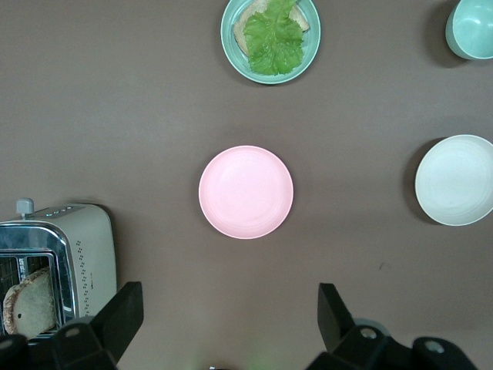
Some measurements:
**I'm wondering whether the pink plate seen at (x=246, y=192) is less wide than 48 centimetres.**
Yes

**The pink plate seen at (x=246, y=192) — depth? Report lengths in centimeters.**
64.8 centimetres

